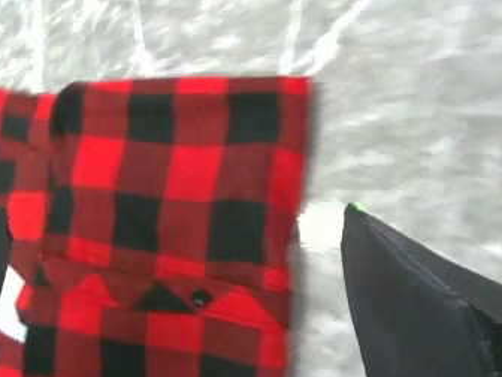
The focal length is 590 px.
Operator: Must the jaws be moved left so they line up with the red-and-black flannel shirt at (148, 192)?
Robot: Yep
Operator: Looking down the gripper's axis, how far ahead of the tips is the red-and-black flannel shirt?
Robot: About 16.4 cm
